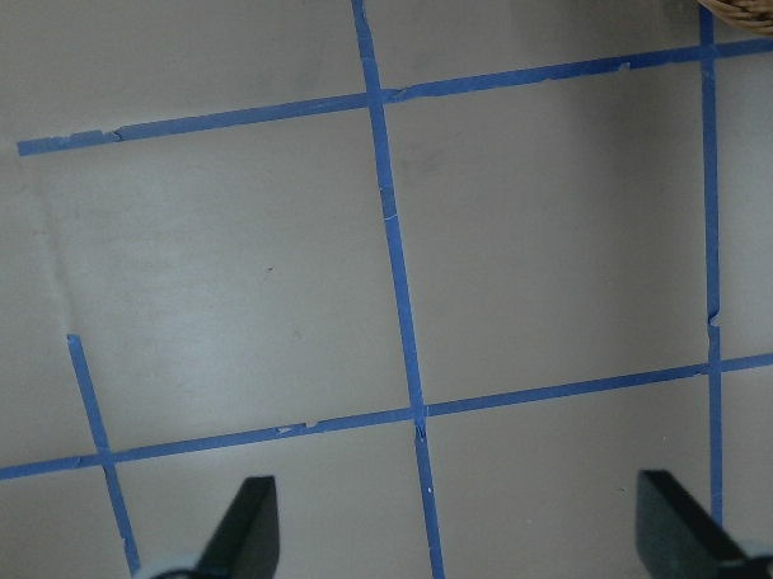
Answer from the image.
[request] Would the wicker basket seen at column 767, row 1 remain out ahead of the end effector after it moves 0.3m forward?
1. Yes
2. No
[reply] 2
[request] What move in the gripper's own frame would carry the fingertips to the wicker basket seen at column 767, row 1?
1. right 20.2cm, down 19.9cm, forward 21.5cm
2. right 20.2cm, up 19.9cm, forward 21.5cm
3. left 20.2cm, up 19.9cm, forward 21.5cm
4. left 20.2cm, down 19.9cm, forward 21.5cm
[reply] 2
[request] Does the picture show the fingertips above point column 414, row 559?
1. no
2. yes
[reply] 2
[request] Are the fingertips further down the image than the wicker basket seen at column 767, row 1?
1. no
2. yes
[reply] 2
